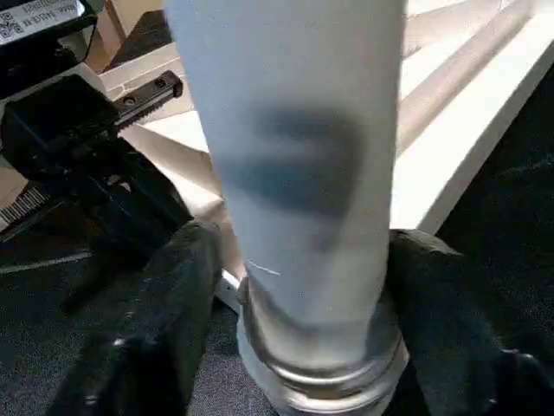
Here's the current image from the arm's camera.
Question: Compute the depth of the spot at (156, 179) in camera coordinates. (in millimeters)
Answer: 185 millimeters

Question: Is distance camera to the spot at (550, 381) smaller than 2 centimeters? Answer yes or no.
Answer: no

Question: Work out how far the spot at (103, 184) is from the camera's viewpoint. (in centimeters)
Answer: 17 centimeters

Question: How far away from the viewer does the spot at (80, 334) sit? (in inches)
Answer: 8 inches

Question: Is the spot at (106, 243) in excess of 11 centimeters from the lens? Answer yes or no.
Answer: yes

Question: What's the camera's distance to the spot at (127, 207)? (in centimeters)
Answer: 17 centimeters

